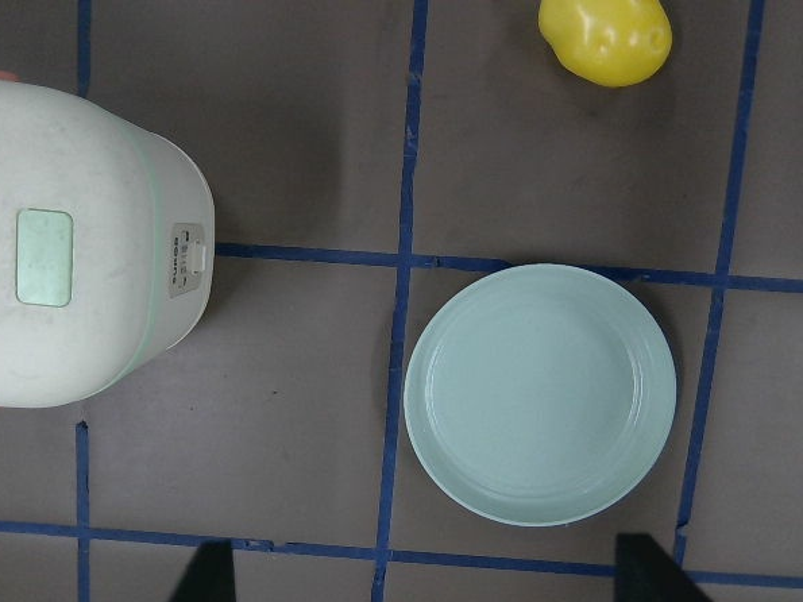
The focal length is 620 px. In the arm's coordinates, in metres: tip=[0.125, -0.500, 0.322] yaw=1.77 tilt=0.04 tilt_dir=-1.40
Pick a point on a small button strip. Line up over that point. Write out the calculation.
Small button strip: at (186, 257)
Spot straight below the gripper: (406, 358)
Offset right in the picture: about -0.134 m
Offset up in the picture: about 0.081 m
Picture right, in the arm's axes = (cos(yaw), sin(yaw)) = (cos(1.77), sin(1.77)) = (-0.198, 0.980)
Picture up, in the arm's axes = (-sin(yaw), cos(yaw)) = (-0.980, -0.198)
Move = offset right * picture right + offset up * picture up = -0.134 * (-0.198, 0.980) + 0.081 * (-0.980, -0.198) = (-0.053, -0.147) m
Target = tip + move = (0.125, -0.500) + (-0.053, -0.147) = (0.072, -0.647) m
Distance to move = sqrt((-0.053)^2 + (-0.147)^2) = 0.156 m
Lined up already (within 0.02 m)? 0.156 >= 0.02, so no
